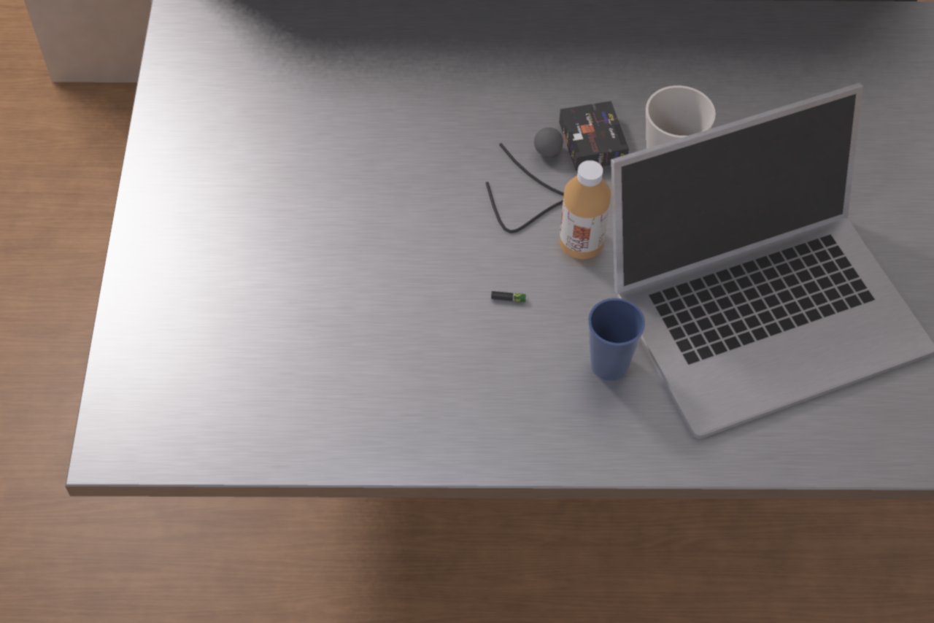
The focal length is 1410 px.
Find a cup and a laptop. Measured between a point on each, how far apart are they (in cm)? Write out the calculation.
Cup: pixel (614, 328), depth ~ 171.1 cm
Laptop: pixel (757, 265), depth ~ 180.4 cm
Offset in the image plane ~ 20.9 cm
Depth offset = 180.4 - 171.1 = 9.3 cm
Distance = sqrt(offset in the image plane**2 + depth offset**2) = sqrt(20.9**2 + 9.3**2) = 22.9 cm
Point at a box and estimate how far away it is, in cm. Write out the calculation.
Pixel: (592, 133)
Opposite edges: (566, 143), (620, 125)
Size in pixels = sqrt((620 - 566)**2 + (143 - 125)**2) = 57 px
Physical size ~ 7.9 cm
Depth = focal length * physical size / size in pixels = 1410 * 7.9 / 57 = 195.4 cm
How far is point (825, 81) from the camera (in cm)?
200.0
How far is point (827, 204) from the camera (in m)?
1.818
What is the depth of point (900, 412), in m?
1.697
